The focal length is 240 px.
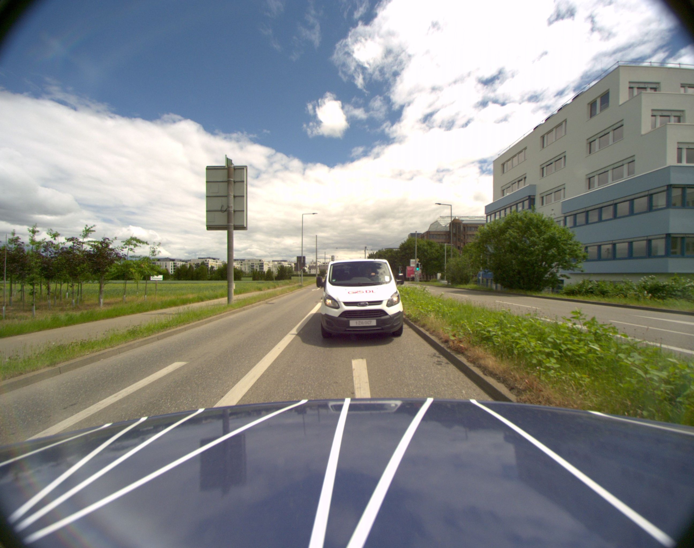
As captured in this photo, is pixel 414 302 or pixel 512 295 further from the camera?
pixel 512 295

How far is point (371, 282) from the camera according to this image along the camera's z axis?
7006mm

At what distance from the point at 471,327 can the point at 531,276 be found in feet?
49.4

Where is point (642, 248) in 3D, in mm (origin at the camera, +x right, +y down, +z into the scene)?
(26535, -2535, 21960)

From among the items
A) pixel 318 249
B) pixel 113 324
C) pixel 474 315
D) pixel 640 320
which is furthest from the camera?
pixel 318 249

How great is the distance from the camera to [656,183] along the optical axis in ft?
62.1

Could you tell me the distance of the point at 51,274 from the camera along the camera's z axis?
659 inches

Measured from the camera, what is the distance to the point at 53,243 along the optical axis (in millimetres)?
17056

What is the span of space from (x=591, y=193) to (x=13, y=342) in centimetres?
4005

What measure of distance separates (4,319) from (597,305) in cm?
3030

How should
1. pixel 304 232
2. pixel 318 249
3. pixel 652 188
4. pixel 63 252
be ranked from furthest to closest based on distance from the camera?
pixel 318 249
pixel 304 232
pixel 652 188
pixel 63 252

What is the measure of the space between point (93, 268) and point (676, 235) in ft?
137

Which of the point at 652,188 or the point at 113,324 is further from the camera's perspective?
the point at 652,188

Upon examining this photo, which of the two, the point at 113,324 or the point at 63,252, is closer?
the point at 113,324

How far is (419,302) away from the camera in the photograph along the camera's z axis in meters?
9.42

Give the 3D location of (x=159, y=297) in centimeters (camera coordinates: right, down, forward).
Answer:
(-1859, 200, 2396)

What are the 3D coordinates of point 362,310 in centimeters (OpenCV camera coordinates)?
(29, 70, 513)

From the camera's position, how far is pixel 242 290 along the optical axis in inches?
1159

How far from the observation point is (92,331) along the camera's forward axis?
1004 centimetres

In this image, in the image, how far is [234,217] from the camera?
13.0 meters

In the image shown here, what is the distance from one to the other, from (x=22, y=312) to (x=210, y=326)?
19414 millimetres

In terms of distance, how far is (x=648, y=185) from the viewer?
19.4m

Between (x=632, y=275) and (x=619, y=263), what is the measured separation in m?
1.41
